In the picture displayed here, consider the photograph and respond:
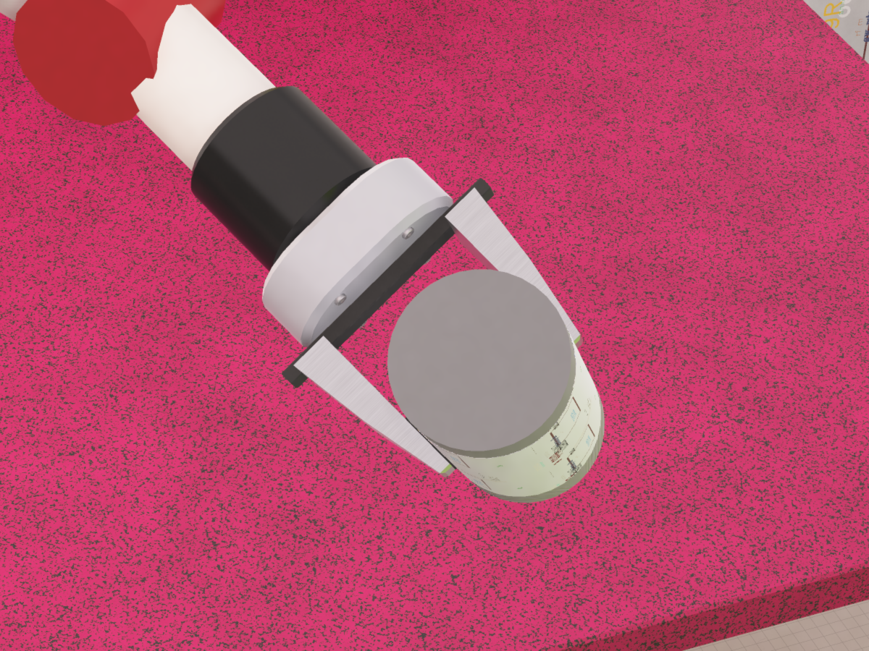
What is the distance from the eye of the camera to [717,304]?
1370 millimetres

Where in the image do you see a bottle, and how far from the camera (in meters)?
(497, 385), 0.705 meters

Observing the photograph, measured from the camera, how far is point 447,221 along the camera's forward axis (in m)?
0.801

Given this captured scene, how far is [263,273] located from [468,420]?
68.8 cm

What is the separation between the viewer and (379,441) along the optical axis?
4.126 feet

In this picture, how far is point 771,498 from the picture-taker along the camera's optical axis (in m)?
1.230

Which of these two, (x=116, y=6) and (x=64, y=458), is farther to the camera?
(x=64, y=458)

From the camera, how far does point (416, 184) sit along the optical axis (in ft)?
2.629

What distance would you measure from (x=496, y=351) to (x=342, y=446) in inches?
21.78

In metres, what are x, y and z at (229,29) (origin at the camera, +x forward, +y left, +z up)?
(1.614, 0.149, 0.216)

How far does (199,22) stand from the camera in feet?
2.737

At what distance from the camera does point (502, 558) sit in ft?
3.890

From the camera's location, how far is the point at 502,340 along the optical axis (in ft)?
2.323

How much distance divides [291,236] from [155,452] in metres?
0.469

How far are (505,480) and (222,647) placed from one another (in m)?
0.400

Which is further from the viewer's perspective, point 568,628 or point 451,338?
point 568,628

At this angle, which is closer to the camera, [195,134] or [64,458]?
[195,134]

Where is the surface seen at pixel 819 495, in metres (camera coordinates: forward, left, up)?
(1.234, -0.214, -0.094)
